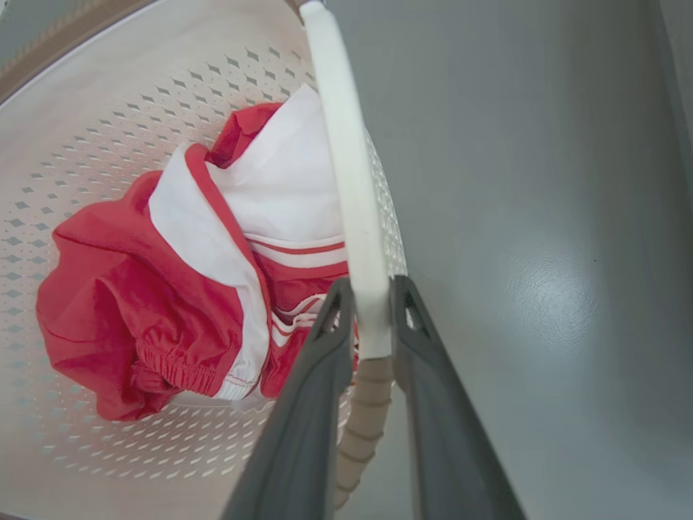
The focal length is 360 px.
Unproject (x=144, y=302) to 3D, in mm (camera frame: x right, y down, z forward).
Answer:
(-131, 28, 232)

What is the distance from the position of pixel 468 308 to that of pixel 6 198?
1.058ft

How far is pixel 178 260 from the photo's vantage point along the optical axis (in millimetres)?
233

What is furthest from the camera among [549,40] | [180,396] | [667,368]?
[180,396]

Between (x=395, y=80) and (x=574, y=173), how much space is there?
140 millimetres

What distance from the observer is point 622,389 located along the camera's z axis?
0.630 feet

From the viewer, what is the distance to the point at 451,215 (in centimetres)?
23.6

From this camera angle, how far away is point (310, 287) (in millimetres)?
229

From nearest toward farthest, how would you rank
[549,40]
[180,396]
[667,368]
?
[667,368] < [549,40] < [180,396]

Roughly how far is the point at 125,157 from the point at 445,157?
0.754 feet

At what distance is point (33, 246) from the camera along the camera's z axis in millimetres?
260

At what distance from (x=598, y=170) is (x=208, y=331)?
0.267 metres

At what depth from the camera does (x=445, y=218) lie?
0.237 meters

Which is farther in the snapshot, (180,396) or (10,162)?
(180,396)

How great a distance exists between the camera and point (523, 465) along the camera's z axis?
208mm

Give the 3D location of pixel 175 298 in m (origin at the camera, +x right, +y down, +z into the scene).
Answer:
(-0.115, 0.026, 0.240)

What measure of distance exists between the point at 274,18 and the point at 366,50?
110mm

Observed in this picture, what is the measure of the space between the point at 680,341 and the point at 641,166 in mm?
102

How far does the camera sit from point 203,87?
0.222 meters

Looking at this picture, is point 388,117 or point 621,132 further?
point 388,117

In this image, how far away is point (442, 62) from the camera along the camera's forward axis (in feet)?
0.811

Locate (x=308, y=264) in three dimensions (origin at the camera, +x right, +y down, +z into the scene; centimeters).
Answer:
(-2.3, 0.3, 22.0)

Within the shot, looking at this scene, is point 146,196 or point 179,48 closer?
point 179,48
